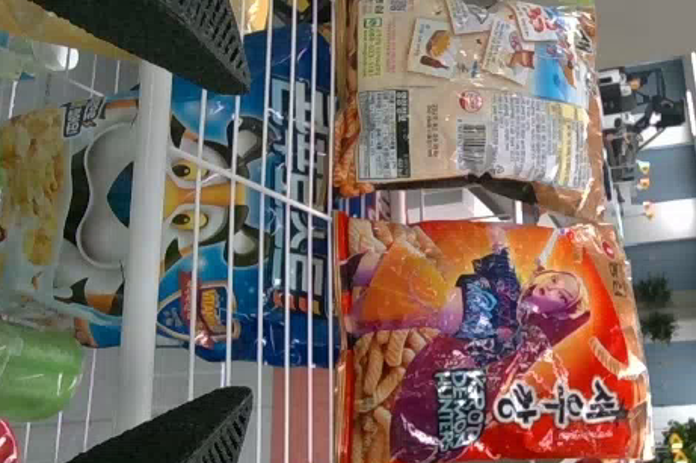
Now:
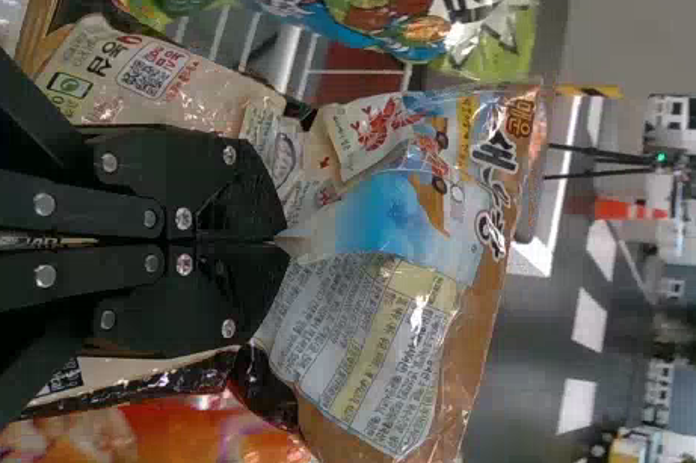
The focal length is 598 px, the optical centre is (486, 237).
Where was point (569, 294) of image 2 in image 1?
hidden
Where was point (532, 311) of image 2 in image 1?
hidden
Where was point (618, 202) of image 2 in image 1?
hidden
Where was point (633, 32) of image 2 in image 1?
hidden
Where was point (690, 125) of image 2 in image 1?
[605, 114]
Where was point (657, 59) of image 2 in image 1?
hidden
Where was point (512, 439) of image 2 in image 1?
hidden
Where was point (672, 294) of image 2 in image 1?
hidden
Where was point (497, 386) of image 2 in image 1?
hidden
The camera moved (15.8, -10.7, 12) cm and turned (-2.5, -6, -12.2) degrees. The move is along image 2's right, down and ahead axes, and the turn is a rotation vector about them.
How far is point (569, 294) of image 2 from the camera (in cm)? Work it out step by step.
Match in image 1: hidden, so can't triangulate
Depth ≈ 515.6 cm
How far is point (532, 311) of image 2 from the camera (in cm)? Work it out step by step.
Match in image 1: hidden, so can't triangulate
Depth ≈ 431.0 cm
